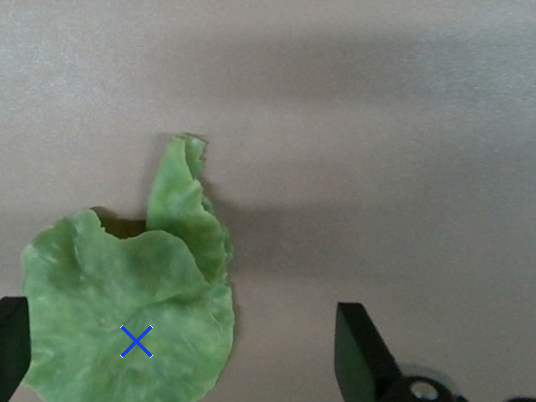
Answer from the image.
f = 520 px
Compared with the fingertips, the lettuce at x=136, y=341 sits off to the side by 28 mm left.
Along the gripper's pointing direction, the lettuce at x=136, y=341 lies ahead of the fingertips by 80 mm.
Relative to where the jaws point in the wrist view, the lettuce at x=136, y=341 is 46 mm down.
